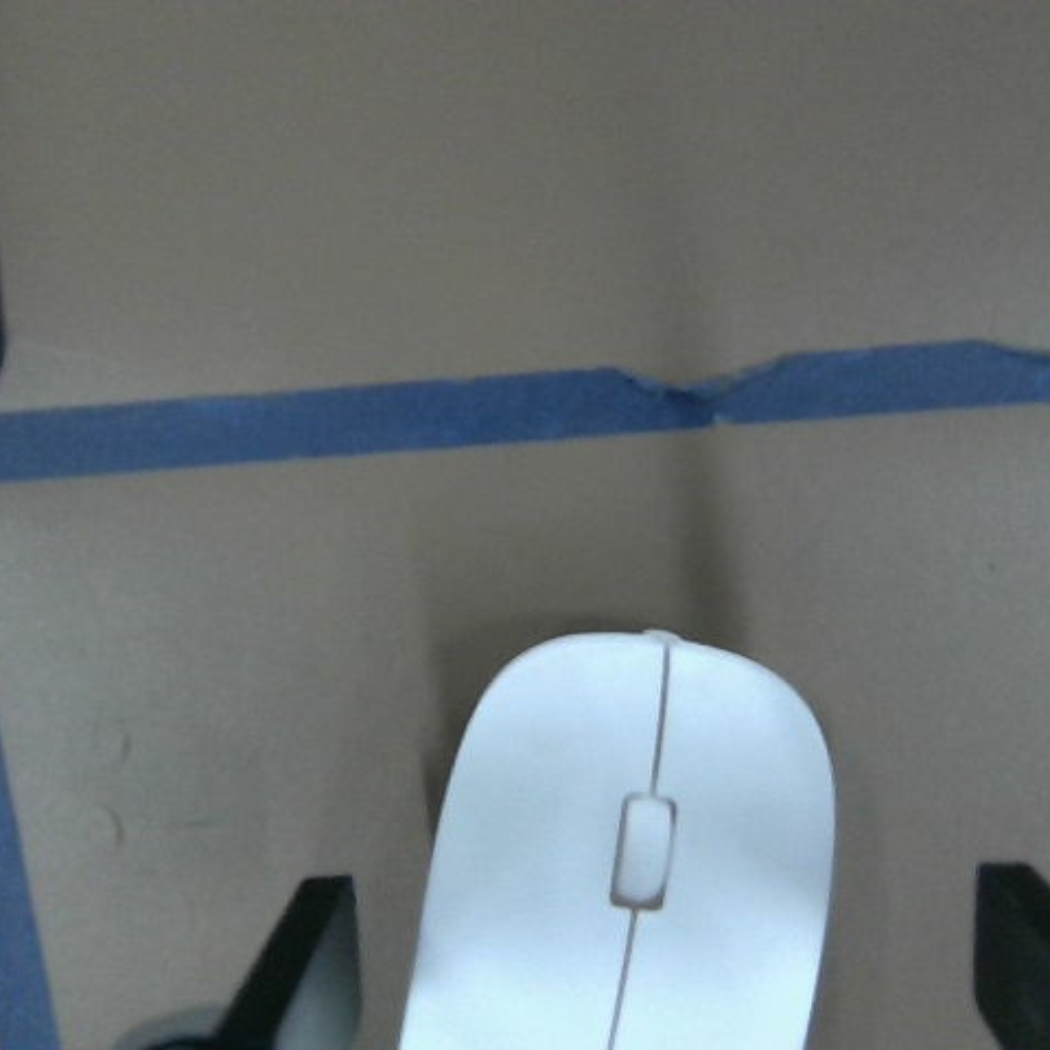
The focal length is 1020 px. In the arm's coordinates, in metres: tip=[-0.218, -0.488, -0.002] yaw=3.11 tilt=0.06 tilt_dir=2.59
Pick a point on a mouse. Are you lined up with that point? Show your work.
Mouse: pixel (624, 873)
Spot straight below the gripper: (659, 891)
Error right in the picture ≈ -0.007 m
Error up in the picture ≈ 0.014 m
Picture right, in the arm's axes = (cos(yaw), sin(yaw)) = (cos(3.11), sin(3.11)) = (-1.000, 0.032)
Picture up, in the arm's axes = (-sin(yaw), cos(yaw)) = (-0.032, -1.000)
Move = error right * picture right + error up * picture up = -0.007 * (-1.000, 0.032) + 0.014 * (-0.032, -1.000) = (0.007, -0.014) m
Goal = tip + move = (-0.218, -0.488) + (0.007, -0.014) = (-0.211, -0.502) m
Length of the move = sqrt(0.007^2 + (-0.014)^2) = 0.016 m
Lined up (within 0.02 m)? 0.016 < 0.02, so yes
